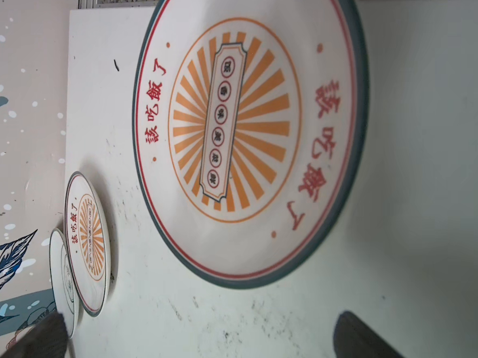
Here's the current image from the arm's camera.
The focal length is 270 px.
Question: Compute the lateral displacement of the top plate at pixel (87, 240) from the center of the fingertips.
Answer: Left 0.159 meters

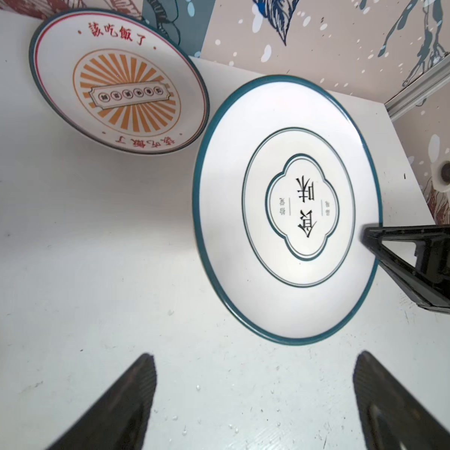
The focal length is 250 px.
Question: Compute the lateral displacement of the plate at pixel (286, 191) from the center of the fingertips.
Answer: Right 0.026 meters

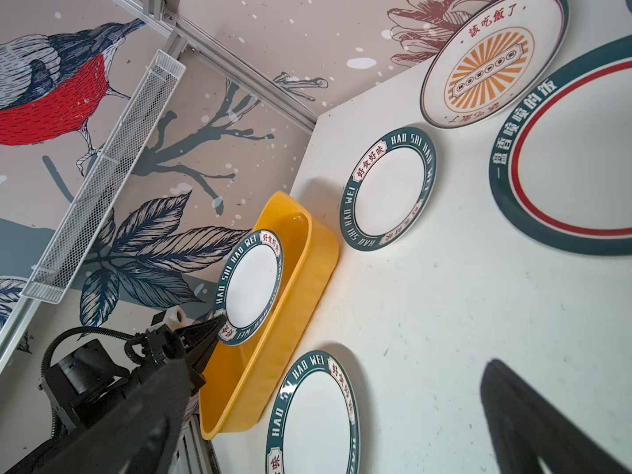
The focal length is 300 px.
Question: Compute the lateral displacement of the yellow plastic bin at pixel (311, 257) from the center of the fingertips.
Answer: Left 0.029 meters

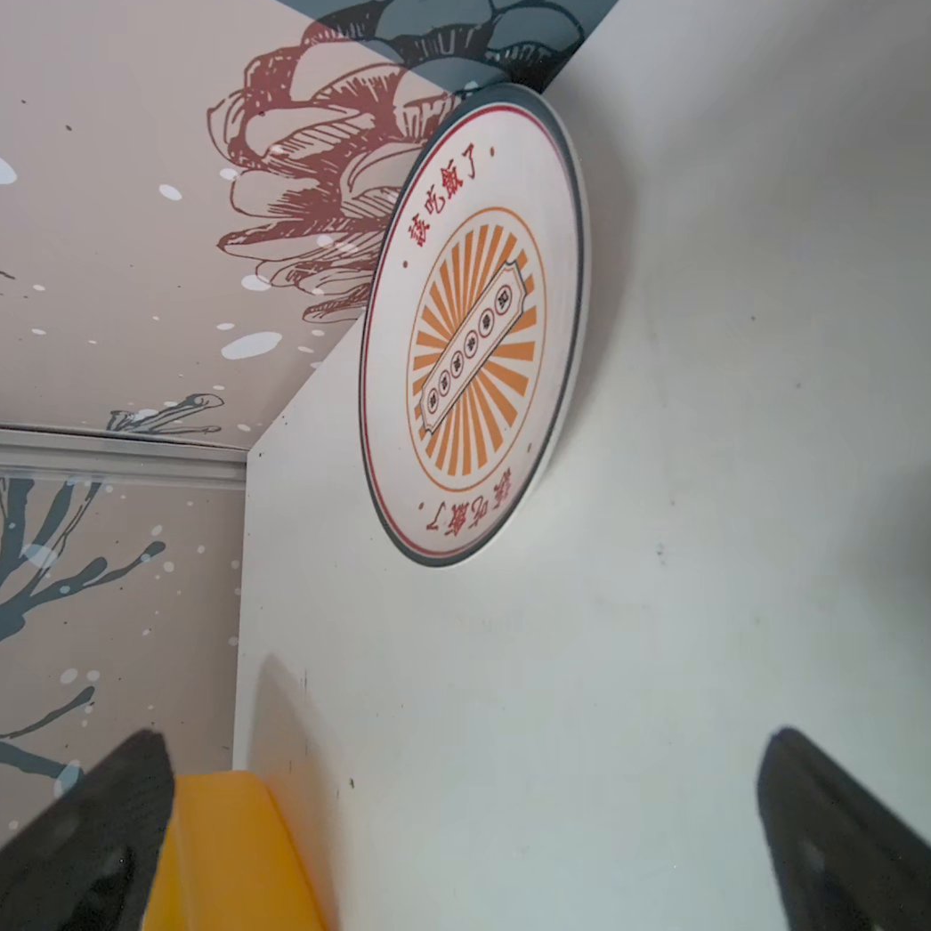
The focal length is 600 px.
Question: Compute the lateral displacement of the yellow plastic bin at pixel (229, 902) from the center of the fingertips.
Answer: Left 0.121 meters

